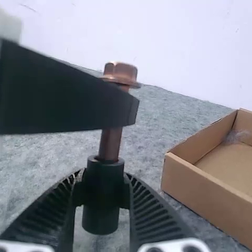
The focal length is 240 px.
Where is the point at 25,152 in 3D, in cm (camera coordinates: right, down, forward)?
(-12.1, 3.2, 27.8)

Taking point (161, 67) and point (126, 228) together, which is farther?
point (161, 67)

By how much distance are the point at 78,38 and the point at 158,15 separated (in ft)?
0.83

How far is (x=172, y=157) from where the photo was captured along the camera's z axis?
0.21 m

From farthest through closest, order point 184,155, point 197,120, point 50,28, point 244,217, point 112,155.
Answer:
point 50,28 → point 197,120 → point 184,155 → point 244,217 → point 112,155

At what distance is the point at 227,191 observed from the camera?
0.589 ft

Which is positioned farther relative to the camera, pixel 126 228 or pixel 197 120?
pixel 197 120

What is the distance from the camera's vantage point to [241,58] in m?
0.42

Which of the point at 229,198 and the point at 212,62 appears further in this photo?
the point at 212,62

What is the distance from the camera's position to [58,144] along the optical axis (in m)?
0.30

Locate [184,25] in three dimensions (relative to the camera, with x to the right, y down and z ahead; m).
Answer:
(0.111, -0.191, 0.463)

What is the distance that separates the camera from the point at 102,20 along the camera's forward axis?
22.96 inches

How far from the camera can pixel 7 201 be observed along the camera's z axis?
0.687ft

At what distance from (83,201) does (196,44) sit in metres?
0.42

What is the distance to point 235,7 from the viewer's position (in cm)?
40.7

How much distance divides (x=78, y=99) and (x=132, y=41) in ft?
1.67

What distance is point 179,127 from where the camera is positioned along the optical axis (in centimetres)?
37.0

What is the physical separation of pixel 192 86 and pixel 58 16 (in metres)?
0.43

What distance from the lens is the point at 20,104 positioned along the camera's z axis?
2.55 inches

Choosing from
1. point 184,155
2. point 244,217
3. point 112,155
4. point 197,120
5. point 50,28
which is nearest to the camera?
point 112,155

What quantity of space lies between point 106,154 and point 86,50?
0.58 meters

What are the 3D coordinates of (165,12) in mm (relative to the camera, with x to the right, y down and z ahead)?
(79, -226, 477)

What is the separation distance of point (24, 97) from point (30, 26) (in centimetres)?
79.8
